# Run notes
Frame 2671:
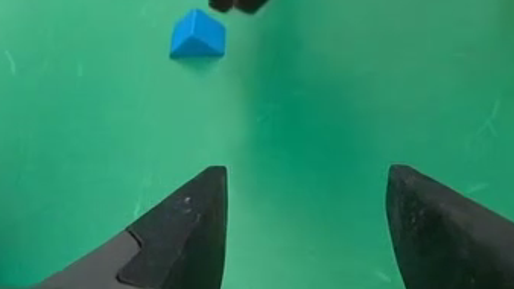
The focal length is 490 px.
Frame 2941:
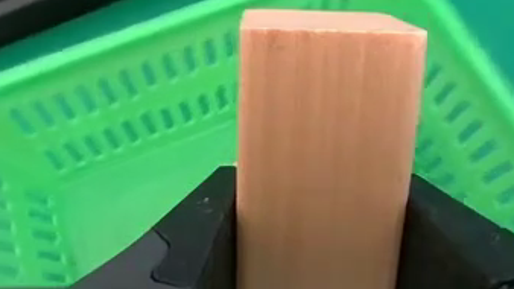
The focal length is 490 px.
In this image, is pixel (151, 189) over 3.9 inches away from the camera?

yes

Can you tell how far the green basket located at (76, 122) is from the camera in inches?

about 6.3 inches

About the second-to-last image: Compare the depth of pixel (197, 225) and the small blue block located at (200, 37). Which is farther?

the small blue block located at (200, 37)

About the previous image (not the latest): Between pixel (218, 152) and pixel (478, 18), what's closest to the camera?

pixel (218, 152)

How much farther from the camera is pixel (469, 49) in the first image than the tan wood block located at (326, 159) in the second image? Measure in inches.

10.1 inches

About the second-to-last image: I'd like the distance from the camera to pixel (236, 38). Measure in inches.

about 14.1 inches

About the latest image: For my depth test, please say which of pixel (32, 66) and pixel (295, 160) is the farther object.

pixel (32, 66)

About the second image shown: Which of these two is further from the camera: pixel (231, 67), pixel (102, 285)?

pixel (231, 67)

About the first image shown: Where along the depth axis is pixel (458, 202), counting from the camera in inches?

about 3.4 inches

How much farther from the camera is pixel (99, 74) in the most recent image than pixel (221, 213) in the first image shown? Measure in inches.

2.1 inches

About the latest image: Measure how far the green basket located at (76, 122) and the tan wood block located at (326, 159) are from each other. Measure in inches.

about 4.1 inches

